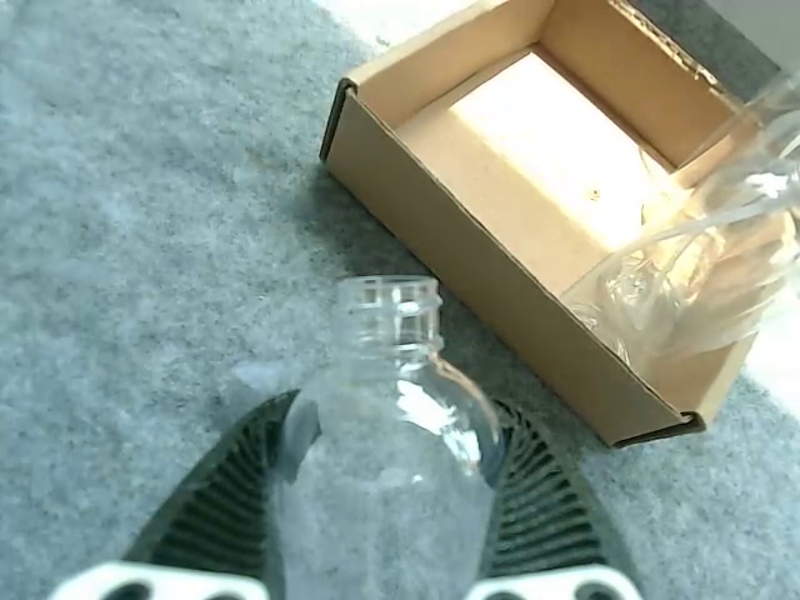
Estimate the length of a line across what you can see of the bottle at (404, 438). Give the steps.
Physical size ≈ 4.2 cm
Edge pixels: (281, 438), (500, 438)
Apparent size = 500 - 281 = 219 px
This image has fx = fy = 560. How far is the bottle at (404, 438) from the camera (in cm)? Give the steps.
Distance from the camera = focal length × physical size / apparent size = 560 × 4.2 / 219 = 10.7 cm
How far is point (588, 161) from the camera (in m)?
0.261
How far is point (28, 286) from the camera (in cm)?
16.0
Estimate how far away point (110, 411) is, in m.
0.153
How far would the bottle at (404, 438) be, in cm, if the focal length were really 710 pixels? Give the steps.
Distance from the camera = focal length × physical size / apparent size = 710 × 4.2 / 219 = 13.6 cm
